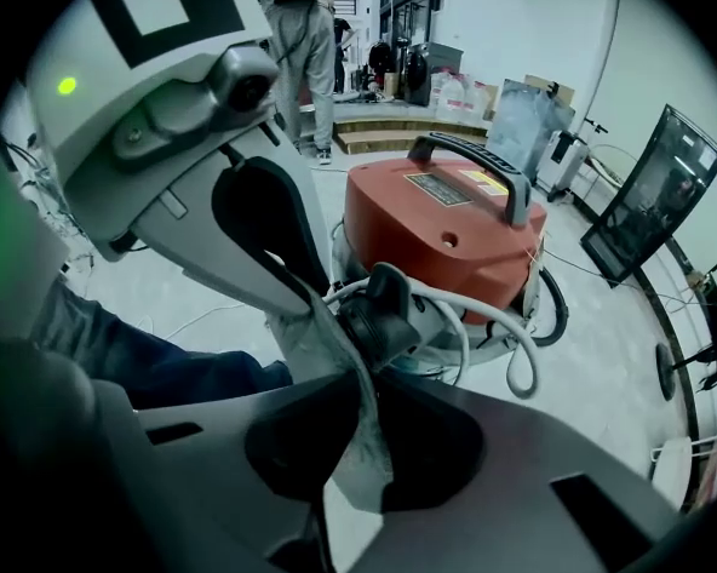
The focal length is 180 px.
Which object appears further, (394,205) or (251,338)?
(251,338)

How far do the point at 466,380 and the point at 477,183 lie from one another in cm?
49.8

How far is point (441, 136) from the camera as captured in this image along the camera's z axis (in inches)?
5.57

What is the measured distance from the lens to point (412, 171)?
164mm

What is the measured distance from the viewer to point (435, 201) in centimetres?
13.2

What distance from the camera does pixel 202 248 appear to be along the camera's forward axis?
2.67 inches

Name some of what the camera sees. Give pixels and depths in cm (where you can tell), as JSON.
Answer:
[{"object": "white hose", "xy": [527, 349]}, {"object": "dust bag", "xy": [304, 333], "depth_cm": 12.5}, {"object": "black collar", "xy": [377, 315], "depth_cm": 12.8}, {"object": "black handle", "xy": [481, 156], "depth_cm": 11.4}, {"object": "vacuum cleaner", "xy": [445, 244], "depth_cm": 10.7}]

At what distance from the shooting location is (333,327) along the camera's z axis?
0.115 m

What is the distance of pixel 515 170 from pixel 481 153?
0.108 ft

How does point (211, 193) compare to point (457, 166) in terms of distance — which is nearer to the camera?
point (211, 193)

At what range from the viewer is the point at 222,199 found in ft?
0.230

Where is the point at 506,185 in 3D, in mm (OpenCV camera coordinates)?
(114, -78, 104)

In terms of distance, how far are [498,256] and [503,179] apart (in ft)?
0.208

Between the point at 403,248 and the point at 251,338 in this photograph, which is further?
the point at 251,338

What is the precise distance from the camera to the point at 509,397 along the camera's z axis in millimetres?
383

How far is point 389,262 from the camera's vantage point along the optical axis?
0.138m

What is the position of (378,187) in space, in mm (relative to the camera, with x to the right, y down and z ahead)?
(16, -85, 143)
